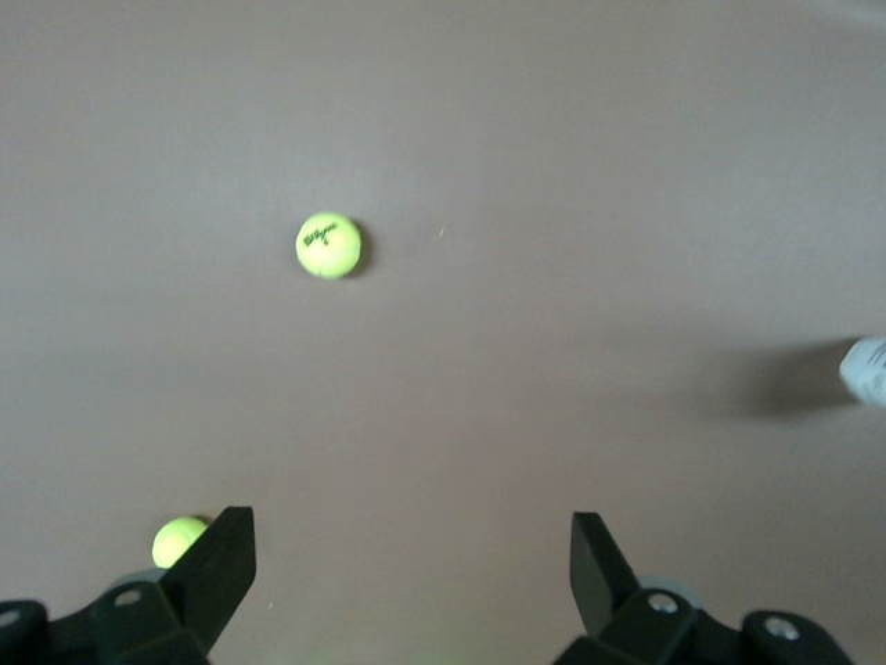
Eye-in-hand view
**Question:** What's the depth of the ball at (327, 243) in this frame in millimetres? Just the number.
**Answer:** 560

**Question:** narrower than 40 millimetres, the ball at (327, 243)?
**Answer:** no

